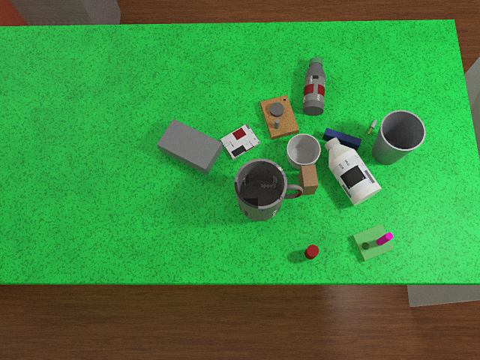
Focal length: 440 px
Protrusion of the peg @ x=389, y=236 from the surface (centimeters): 6
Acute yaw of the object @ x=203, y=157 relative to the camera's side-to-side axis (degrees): 28
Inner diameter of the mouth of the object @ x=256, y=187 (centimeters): 9
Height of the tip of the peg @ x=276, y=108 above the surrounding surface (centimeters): 1
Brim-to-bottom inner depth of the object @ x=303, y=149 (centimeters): 5
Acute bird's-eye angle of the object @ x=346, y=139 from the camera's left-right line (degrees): 21
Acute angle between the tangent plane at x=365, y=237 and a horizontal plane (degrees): 0
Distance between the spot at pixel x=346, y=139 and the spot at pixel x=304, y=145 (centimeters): 9
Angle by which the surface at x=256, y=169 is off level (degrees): 89
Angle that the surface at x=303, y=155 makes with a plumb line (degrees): 90
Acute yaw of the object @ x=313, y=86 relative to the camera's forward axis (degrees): 11
